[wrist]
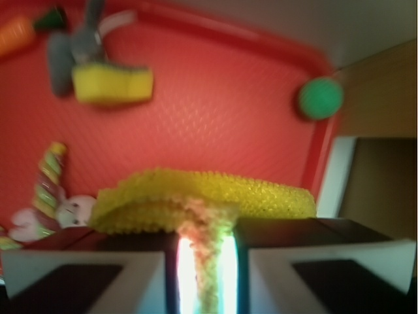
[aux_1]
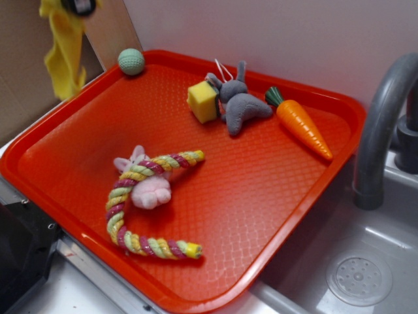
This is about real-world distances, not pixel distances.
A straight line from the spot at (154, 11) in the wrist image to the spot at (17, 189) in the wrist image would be nine inches long.
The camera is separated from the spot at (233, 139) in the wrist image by nine inches.
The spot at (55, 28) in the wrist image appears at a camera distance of eight inches.
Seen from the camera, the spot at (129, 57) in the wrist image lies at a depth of eight inches.
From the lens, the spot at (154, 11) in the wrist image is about eight inches away.
